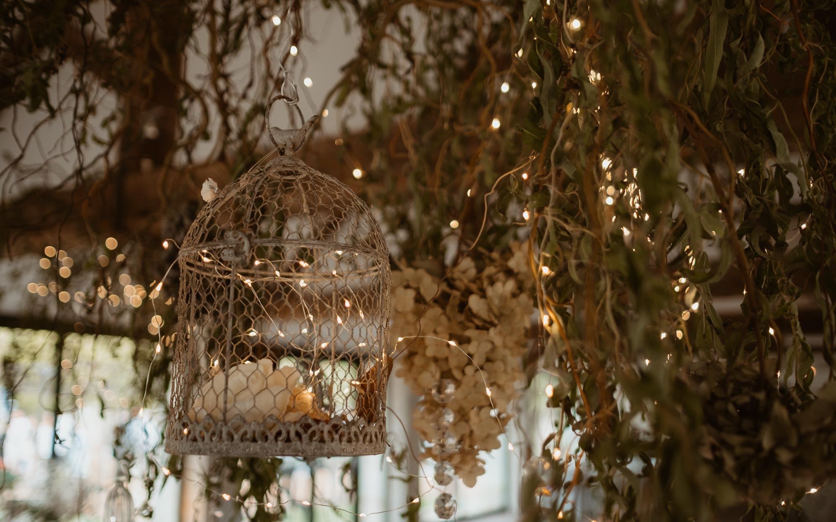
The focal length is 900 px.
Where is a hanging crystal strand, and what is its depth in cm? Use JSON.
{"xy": [444, 447], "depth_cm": 102.3}
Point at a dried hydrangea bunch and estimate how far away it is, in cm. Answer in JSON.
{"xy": [480, 334], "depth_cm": 103.9}
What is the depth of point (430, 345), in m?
1.042
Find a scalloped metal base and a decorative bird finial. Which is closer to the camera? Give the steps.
Scalloped metal base: at (276, 439), depth ~ 80.7 cm
Decorative bird finial: at (291, 137), depth ~ 90.9 cm
Compare the depths: 80.7 < 90.9
Closer to the camera: scalloped metal base
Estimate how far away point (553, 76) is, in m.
0.733
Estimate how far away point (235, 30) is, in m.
1.253
